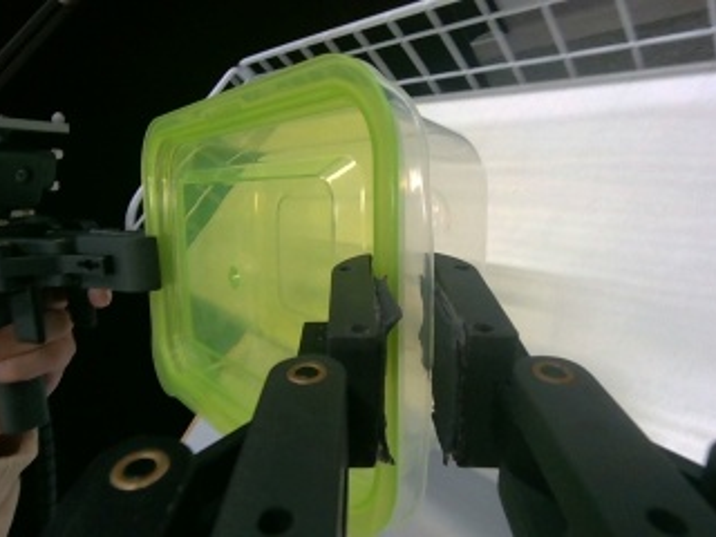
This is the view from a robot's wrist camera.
Looking at this photo, is the container @ (269, 249) or the point at (3, 484) farther from where the picture was taken? the point at (3, 484)
How far away from the viewer does the point at (1, 350) sit? 24.6 cm
What distance is the point at (403, 242) from the camera at? 9.3 cm
Find the depth of the point at (356, 383). 7.4 cm
